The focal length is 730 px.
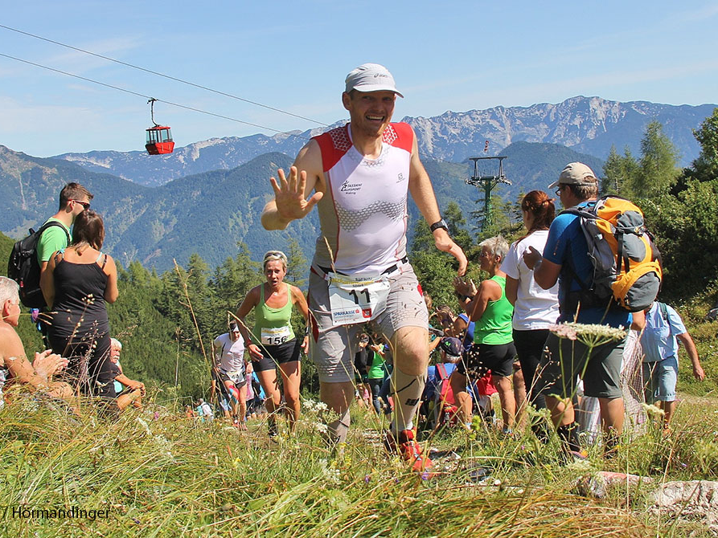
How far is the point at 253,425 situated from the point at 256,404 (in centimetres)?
524

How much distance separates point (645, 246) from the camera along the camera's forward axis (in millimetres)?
3957

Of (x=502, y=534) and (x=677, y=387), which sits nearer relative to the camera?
(x=502, y=534)

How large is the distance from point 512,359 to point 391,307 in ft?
8.32

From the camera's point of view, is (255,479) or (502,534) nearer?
(502,534)

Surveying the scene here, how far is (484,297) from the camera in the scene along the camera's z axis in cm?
567

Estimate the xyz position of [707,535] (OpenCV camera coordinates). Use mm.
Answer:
(1159, 890, 2462)

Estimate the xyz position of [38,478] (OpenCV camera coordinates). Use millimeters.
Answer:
(-977, 640, 2192)

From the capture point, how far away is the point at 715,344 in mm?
13423

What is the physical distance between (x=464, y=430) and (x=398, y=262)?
138cm

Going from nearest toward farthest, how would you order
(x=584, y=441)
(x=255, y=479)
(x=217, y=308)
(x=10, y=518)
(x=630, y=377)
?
(x=10, y=518)
(x=255, y=479)
(x=584, y=441)
(x=630, y=377)
(x=217, y=308)

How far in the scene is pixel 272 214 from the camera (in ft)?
12.2

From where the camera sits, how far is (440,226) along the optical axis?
432 centimetres

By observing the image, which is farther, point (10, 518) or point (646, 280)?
point (646, 280)

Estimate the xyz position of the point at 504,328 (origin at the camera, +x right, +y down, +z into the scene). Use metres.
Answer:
(1.21, 0.49, 6.08)

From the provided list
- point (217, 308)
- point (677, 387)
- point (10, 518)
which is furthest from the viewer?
point (217, 308)

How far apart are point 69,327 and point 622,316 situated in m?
3.83

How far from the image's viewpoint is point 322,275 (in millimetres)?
4047

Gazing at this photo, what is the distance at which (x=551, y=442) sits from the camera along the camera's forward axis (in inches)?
112

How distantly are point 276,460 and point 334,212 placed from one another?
5.24 ft

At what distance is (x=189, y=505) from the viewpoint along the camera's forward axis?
222cm

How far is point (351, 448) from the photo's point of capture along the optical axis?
9.23ft

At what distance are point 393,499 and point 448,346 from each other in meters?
5.69
